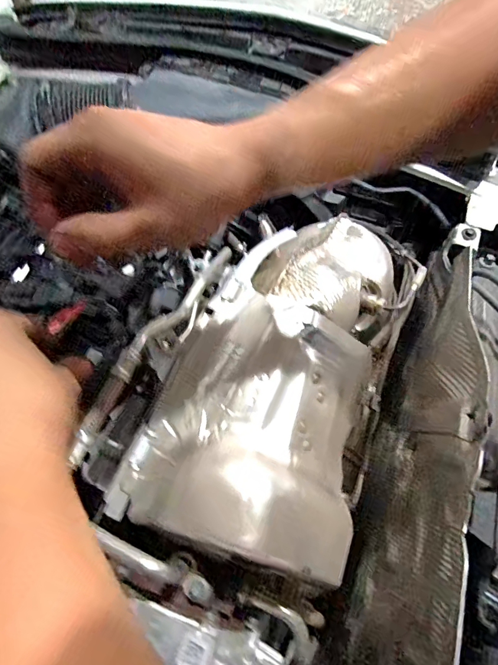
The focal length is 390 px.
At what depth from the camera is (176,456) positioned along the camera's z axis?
278 millimetres

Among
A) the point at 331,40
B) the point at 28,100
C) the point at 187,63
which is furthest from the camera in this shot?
the point at 331,40

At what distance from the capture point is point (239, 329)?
323 mm

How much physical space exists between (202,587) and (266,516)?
2.46 inches

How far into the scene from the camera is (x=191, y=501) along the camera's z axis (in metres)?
0.256

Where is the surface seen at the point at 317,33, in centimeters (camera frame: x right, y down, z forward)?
(11.4, -49.4, 64.9)

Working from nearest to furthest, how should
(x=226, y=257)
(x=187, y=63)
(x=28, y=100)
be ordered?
(x=226, y=257) < (x=28, y=100) < (x=187, y=63)

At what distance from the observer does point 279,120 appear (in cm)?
19.8

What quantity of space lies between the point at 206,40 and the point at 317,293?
2.080 ft

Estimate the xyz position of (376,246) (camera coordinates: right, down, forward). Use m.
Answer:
(0.158, -0.106, 0.486)

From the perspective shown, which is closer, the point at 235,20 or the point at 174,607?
the point at 174,607

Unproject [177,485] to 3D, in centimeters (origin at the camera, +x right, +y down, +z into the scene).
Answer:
(-4.8, 10.2, 26.4)

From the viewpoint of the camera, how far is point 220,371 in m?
0.308

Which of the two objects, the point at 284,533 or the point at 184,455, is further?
the point at 184,455

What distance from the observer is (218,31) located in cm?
70.5

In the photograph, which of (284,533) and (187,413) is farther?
(187,413)

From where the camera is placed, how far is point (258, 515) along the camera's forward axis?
0.249 metres

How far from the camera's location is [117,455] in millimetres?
330

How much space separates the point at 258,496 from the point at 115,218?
19.0cm

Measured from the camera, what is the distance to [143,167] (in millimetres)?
191

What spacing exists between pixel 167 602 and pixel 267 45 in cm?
82.4

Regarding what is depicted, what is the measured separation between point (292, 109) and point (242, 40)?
2.137ft

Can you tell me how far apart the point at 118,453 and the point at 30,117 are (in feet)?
1.489
